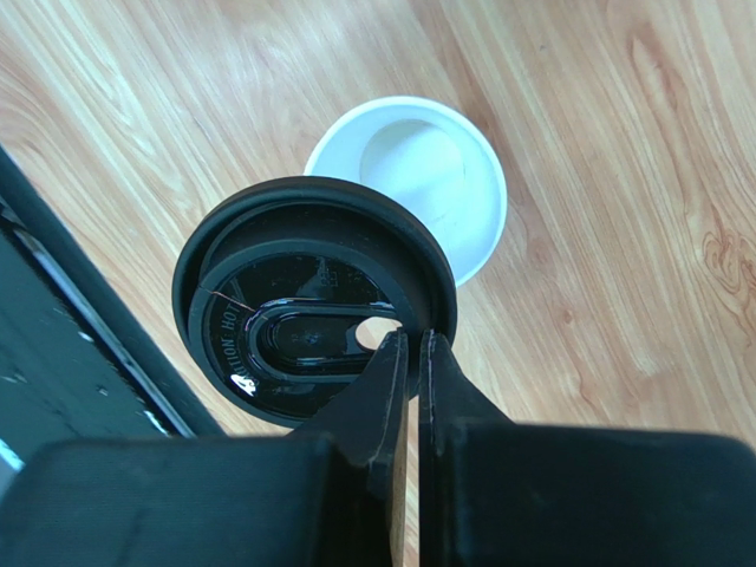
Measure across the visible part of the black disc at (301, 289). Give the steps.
Real span: about 7.8 cm
Endpoints: (190, 351), (420, 224)
Span in the image = sqrt((420 - 190)^2 + (351 - 224)^2) = 263 px
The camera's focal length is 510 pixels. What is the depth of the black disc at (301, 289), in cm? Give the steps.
Depth = focal length * real span / span in the image = 510 * 7.8 / 263 = 15.1 cm
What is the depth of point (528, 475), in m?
0.032
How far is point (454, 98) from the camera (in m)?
0.291
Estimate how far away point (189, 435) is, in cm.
38.8
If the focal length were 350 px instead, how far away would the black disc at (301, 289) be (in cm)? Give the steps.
Depth = focal length * real span / span in the image = 350 * 7.8 / 263 = 10.4 cm
